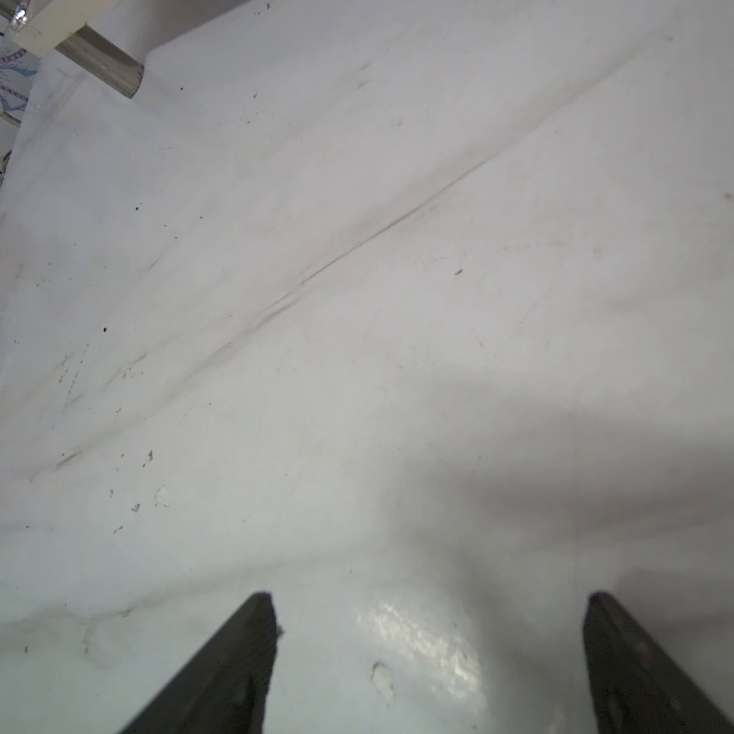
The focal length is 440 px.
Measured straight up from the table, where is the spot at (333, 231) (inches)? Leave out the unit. 0.0
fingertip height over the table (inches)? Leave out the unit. 0.9
